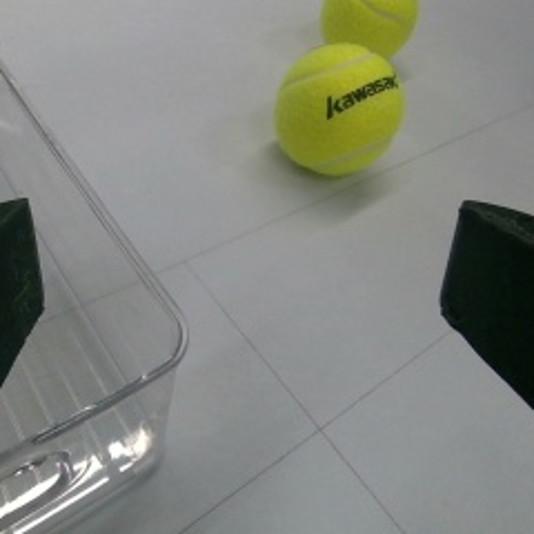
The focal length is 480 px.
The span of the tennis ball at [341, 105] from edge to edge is 6.2 centimetres.
